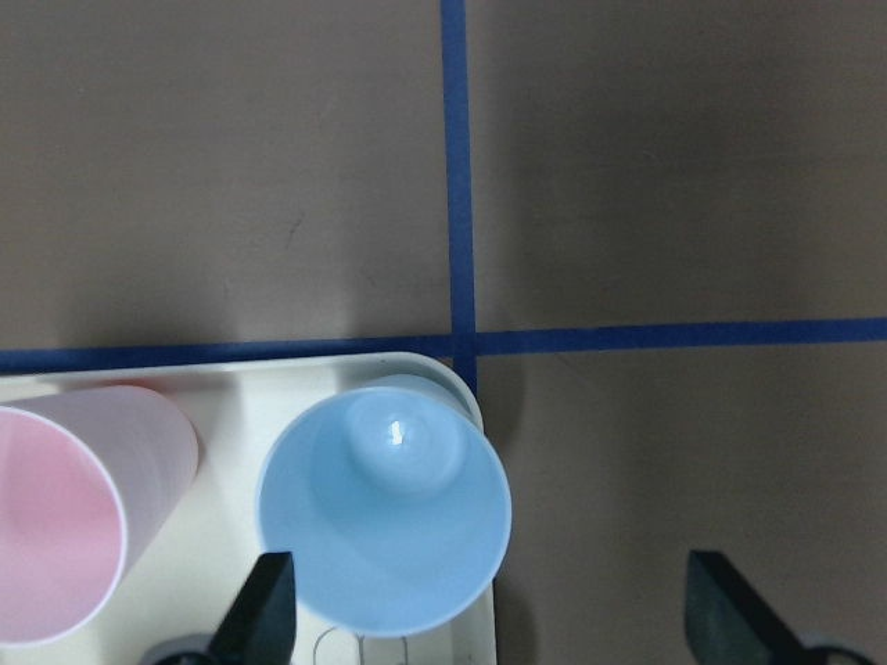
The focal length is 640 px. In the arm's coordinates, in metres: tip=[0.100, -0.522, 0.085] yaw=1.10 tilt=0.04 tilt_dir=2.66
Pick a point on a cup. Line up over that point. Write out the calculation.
Cup: at (97, 460)
Going straight down, the gripper lands at: (487, 506)
Gap right in the picture ≈ -0.116 m
Gap up in the picture ≈ 0.019 m
Picture right, in the arm's axes = (cos(yaw), sin(yaw)) = (cos(1.10), sin(1.10)) = (0.454, 0.891)
Picture up, in the arm's axes = (-sin(yaw), cos(yaw)) = (-0.891, 0.454)
Move = gap right × picture right + gap up × picture up = -0.116 × (0.454, 0.891) + 0.019 × (-0.891, 0.454) = (-0.070, -0.095) m
New position = tip + move = (0.100, -0.522) + (-0.070, -0.095) = (0.030, -0.617) m
Length of the move = √((-0.070)² + (-0.095)²) = 0.118 m
Already lined up (within 0.02 m)? 0.118 ≥ 0.02, so no
